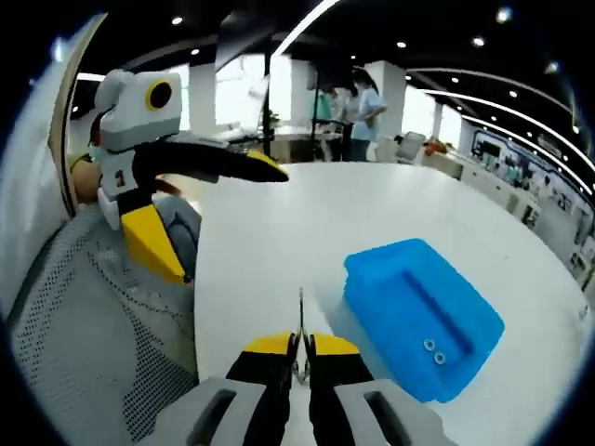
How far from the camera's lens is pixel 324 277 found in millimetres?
238

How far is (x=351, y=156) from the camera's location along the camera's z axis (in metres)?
1.98

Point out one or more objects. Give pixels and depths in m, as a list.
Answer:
- container [381,273]: 0.218 m

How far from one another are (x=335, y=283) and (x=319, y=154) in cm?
234.7

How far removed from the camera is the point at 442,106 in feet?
11.95

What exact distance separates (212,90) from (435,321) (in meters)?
4.57

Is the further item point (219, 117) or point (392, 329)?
point (219, 117)

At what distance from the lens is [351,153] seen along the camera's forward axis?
195.7 centimetres

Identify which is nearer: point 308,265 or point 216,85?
point 308,265

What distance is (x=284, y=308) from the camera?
0.659 ft

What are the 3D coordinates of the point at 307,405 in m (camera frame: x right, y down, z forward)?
(0.006, 0.136, 0.115)

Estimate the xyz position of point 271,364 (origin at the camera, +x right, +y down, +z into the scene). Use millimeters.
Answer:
(-11, 51, 65)

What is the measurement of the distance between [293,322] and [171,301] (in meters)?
0.14

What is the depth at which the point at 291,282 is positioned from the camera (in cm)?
23.1

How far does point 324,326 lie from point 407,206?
37.7cm

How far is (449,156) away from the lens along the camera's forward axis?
215.2 cm

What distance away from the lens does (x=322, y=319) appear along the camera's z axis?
190 mm

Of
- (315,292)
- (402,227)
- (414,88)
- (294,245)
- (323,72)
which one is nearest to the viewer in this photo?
(315,292)
